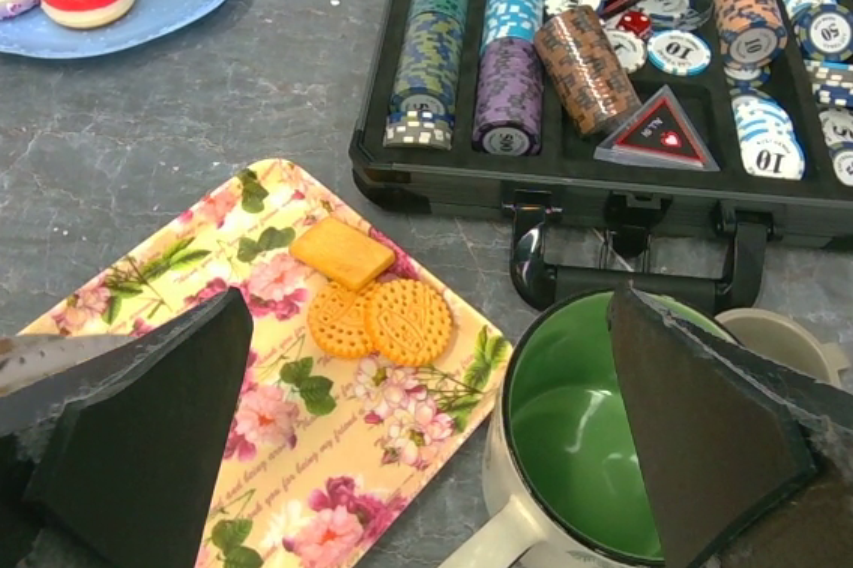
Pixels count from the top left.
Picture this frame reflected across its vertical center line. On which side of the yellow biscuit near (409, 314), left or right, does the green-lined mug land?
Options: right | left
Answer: left
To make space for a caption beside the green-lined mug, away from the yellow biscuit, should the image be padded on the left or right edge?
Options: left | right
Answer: right
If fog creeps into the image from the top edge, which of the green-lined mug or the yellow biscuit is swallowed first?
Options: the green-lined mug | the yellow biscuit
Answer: the yellow biscuit
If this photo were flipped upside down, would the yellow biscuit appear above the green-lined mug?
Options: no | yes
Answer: no
